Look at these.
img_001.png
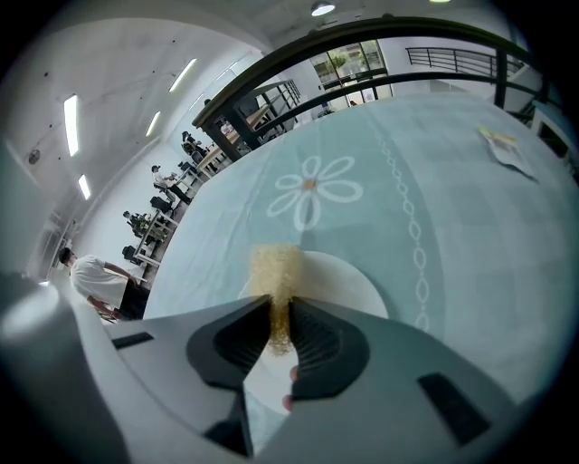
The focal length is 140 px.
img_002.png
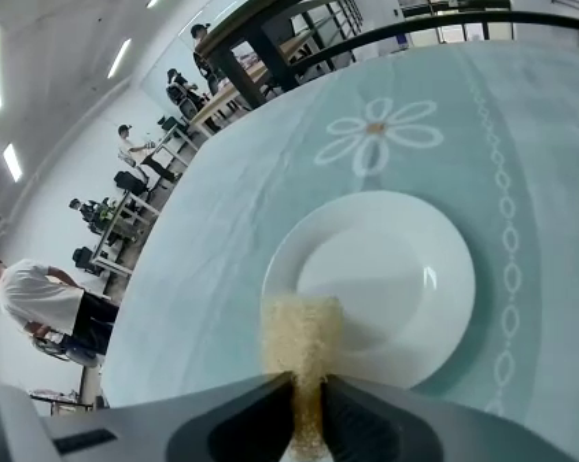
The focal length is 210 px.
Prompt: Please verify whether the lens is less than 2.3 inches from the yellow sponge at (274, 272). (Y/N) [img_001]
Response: N

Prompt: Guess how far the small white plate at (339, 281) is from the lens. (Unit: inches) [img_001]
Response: 4.4

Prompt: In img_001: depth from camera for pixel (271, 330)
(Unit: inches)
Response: 3.8

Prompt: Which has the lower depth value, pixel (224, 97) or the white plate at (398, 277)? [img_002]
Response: white plate at (398, 277)

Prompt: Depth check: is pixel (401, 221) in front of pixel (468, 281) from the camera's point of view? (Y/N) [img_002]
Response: N

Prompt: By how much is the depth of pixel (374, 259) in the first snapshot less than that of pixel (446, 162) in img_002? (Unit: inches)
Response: 1.7

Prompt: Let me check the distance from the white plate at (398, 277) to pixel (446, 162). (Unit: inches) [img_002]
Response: 4.7

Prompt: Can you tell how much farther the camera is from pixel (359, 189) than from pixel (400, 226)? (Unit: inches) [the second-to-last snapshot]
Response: 1.8

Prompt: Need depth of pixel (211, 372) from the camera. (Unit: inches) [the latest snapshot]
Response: 6.8

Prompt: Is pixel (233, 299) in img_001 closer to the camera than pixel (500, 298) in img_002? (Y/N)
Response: N

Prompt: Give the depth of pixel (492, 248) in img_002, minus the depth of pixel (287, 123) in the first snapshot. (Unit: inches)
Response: -65.8

